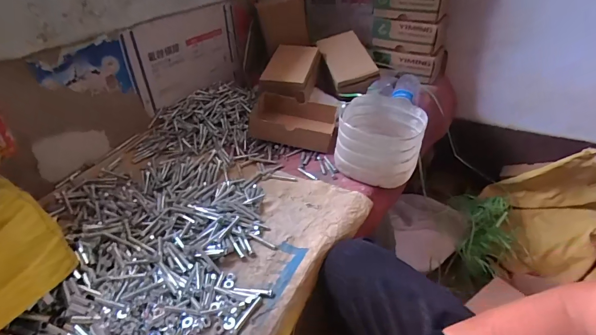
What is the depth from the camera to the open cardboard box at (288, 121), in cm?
81.2
